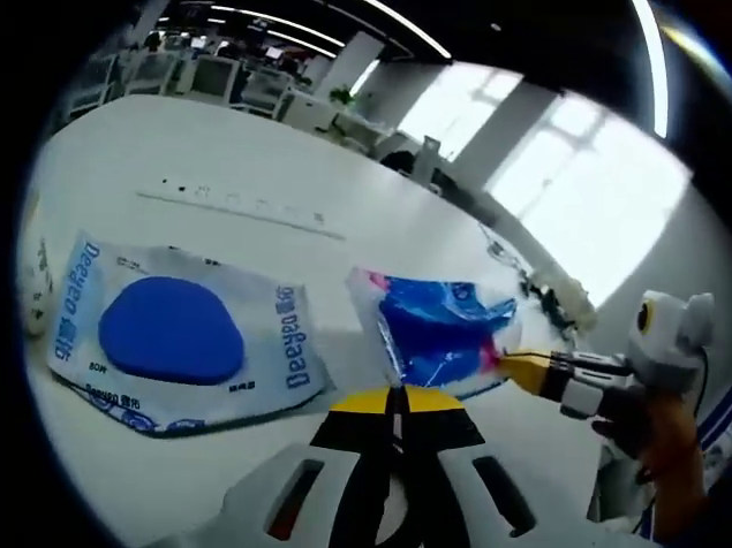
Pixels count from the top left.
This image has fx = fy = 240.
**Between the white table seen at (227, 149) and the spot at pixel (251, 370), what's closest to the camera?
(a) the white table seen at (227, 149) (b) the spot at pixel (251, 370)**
(b)

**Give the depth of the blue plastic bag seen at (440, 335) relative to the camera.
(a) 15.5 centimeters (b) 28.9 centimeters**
(a)

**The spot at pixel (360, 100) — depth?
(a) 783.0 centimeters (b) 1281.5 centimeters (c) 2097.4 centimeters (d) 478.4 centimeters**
(d)

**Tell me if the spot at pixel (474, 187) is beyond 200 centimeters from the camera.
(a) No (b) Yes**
(b)

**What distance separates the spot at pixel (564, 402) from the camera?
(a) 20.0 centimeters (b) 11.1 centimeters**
(b)

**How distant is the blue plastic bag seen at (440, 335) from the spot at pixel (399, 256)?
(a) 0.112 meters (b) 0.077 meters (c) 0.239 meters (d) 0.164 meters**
(c)

